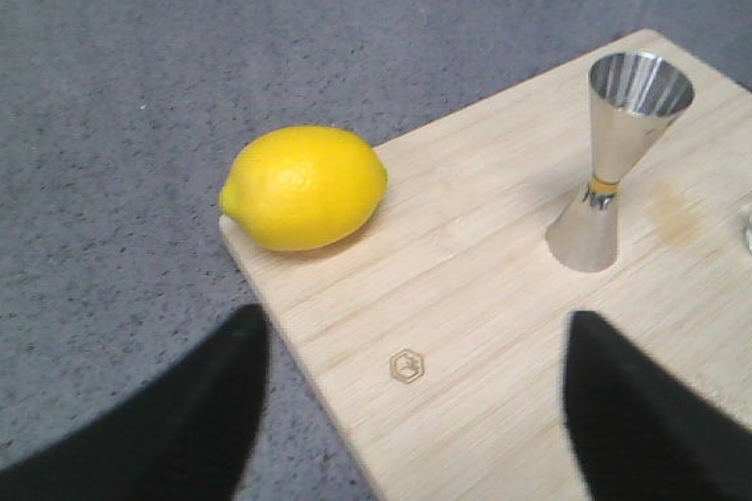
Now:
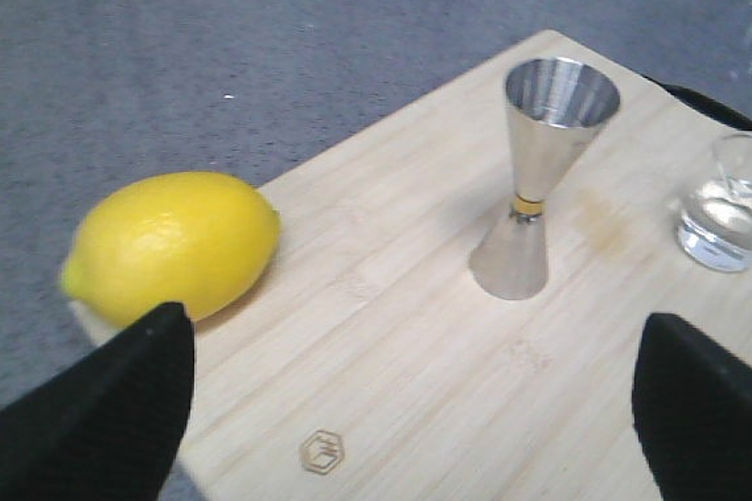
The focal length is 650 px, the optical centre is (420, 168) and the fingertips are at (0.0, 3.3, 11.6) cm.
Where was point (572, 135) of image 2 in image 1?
[647, 123]
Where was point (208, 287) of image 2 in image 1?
[329, 221]
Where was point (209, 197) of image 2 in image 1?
[336, 148]
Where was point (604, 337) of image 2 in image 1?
[661, 315]
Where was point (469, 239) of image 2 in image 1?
[548, 215]
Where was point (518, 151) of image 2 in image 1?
[598, 136]
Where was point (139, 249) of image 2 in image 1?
[281, 180]
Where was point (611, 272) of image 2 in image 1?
[676, 260]
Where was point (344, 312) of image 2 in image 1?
[433, 260]
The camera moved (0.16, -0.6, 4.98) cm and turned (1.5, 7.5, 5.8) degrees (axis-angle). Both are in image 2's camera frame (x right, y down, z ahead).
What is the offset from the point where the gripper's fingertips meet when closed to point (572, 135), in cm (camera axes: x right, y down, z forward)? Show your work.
Same point in image 1: (647, 123)
Lens distortion: small, but the point shifts too little to triangulate reliably
Estimated depth ≈ 24.2 cm
Right of the camera = (x - centre x) × depth / focal length = (572 - 420) × 24.2 / 650 = 5.7 cm
Down from the camera = (y - centre y) × depth / focal length = (135 - 168) × 24.2 / 650 = -1.2 cm
Offset = (right, down, depth) - fingertips = (5.7, -1.2, 24.2) - (0.0, 3.3, 11.6) = (5.7, -4.5, 12.6) cm
Would the fingertips close on that exact spot? no
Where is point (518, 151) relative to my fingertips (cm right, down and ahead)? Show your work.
Same point in image 1: (598, 136)
Lens distortion: small, but the point shifts too little to triangulate reliably
Estimated depth ≈ 26.2 cm
Right of the camera = (x - centre x) × depth / focal length = (518 - 420) × 26.2 / 650 = 4.0 cm
Down from the camera = (y - centre y) × depth / focal length = (151 - 168) × 26.2 / 650 = -0.7 cm
Offset = (right, down, depth) - fingertips = (4.0, -0.7, 26.2) - (0.0, 3.3, 11.6) = (4.0, -4.0, 14.6) cm
Would the fingertips close on that exact spot? no
